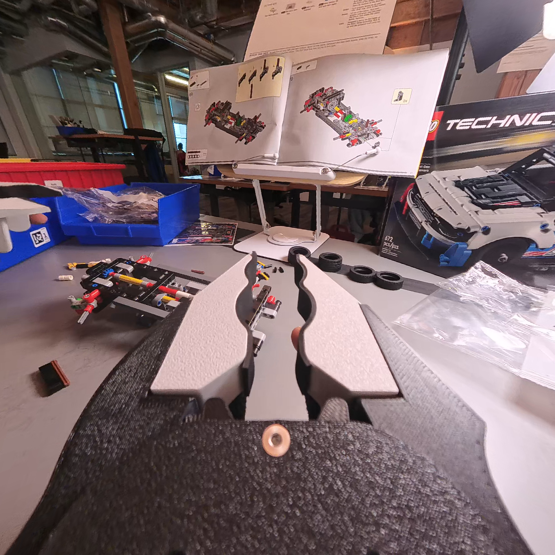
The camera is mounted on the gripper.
camera-to-point at 363,318 distance: 9 cm
the point at 519,401 or the point at 388,373 nearer camera: The point at 388,373
distance camera to the point at 319,267: 44 cm
range to the point at 73,454: 5 cm
the point at 456,527 distance to camera: 4 cm
the point at 312,212 range from camera: 204 cm
the point at 456,527 distance from the point at 363,318: 6 cm
